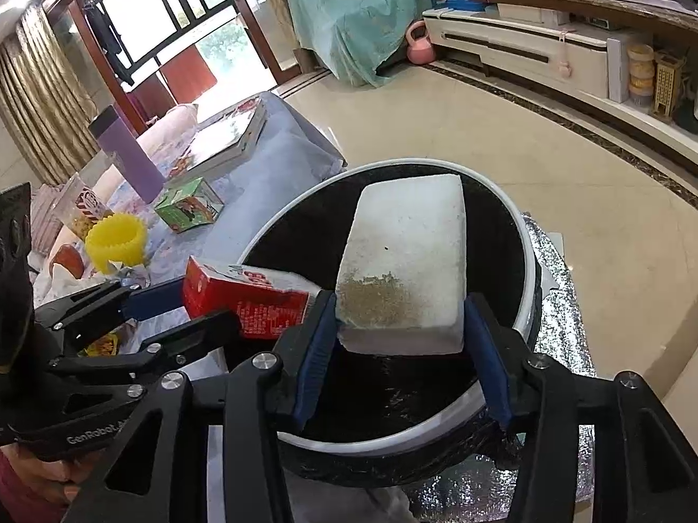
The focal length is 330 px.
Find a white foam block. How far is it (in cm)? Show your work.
Location: (411, 254)
Endpoints: (340, 264), (466, 264)
Apparent size = 466 - 340 = 126 px
Physical size ≈ 4.8 cm
Distance from the camera = focal length * physical size / apparent size = 330 * 4.8 / 126 = 12.6 cm
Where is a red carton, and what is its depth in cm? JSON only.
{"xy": [247, 294], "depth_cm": 14.1}
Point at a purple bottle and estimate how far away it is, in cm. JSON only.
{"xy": [126, 154], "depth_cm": 39.2}
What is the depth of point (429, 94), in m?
1.39
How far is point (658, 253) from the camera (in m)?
0.55
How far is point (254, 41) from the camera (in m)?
2.15
